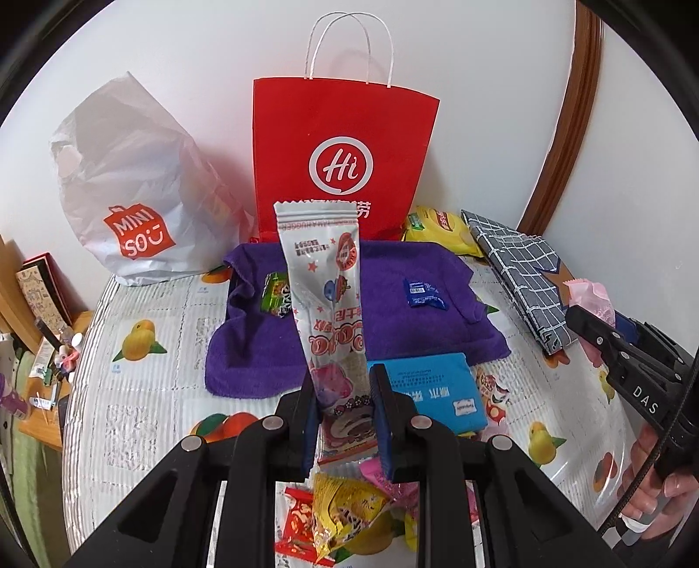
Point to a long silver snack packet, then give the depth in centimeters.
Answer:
[325, 306], 9.1 centimeters

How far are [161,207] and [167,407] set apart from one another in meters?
0.232

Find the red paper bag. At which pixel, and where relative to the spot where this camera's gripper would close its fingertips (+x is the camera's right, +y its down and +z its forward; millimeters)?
(340, 161), offset (-6, -218, 181)

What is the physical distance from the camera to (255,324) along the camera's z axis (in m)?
0.317

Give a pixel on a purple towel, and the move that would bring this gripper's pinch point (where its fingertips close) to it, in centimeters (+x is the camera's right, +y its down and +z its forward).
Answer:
(406, 315), offset (8.4, -1.9, 22.9)

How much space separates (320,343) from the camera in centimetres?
9.4

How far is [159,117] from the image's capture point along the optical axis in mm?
191

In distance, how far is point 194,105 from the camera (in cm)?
28.3

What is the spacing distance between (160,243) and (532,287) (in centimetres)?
61.9

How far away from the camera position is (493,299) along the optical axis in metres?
0.410

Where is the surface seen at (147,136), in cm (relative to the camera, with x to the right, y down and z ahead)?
(-21.0, -17.7, 18.5)

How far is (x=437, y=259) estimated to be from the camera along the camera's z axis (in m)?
0.424

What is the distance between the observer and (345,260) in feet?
0.295

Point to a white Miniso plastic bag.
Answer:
[126,188]

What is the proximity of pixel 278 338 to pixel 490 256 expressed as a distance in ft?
1.285

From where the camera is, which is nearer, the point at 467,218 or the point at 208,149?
the point at 208,149

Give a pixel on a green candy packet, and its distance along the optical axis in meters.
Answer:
(277, 297), 0.304 meters

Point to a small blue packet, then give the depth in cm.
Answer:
(424, 293), 36.7 cm

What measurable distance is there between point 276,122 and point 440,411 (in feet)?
1.152

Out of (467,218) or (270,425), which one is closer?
(270,425)

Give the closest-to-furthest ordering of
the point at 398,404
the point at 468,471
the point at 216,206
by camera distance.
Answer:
the point at 468,471 < the point at 398,404 < the point at 216,206

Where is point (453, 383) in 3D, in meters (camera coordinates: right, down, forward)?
(0.104, 0.077, 0.235)

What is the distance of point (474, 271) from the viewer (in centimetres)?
45.6
